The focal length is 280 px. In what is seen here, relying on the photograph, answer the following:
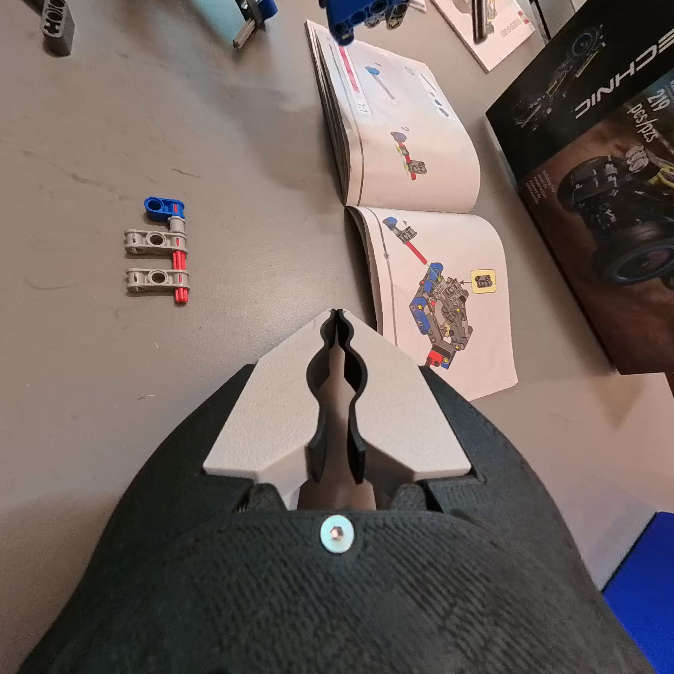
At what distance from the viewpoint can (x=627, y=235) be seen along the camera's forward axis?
0.202m

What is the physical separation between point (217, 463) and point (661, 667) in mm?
248

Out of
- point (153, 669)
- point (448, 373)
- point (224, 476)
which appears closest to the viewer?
point (153, 669)

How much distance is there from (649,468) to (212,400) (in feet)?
1.154

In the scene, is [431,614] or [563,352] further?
[563,352]

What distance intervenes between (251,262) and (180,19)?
14.4 centimetres

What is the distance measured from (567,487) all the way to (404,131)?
0.266 meters

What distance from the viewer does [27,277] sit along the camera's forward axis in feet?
0.357

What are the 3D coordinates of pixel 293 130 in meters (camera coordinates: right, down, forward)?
(-0.026, -0.125, 0.170)

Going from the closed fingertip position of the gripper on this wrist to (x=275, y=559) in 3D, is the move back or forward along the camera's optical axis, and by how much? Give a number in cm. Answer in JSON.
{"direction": "back", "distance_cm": 10.6}

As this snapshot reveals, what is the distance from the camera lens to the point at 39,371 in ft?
0.343

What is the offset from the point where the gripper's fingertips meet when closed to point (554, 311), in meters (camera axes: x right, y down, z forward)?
(0.179, -0.007, 0.080)

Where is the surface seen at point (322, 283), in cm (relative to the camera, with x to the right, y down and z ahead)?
(-0.8, -3.0, 15.8)

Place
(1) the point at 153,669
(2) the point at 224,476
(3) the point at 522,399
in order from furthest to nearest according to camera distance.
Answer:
(3) the point at 522,399, (2) the point at 224,476, (1) the point at 153,669

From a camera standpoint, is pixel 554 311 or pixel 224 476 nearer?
pixel 224 476

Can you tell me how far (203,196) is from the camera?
14.1cm

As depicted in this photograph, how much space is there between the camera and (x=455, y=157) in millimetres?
194

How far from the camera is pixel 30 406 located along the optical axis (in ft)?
0.334

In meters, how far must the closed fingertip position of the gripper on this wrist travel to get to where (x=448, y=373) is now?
0.080

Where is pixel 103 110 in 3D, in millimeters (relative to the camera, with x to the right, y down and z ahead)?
(-108, -105, 131)

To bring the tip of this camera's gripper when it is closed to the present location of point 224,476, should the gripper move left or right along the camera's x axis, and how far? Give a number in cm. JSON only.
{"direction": "left", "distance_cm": 2.5}

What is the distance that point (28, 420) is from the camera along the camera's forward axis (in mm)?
101

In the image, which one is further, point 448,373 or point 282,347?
point 448,373

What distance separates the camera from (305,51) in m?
0.186

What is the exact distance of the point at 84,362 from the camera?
4.34 inches

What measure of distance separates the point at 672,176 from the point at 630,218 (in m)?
0.028

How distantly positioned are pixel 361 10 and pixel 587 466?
0.977 feet
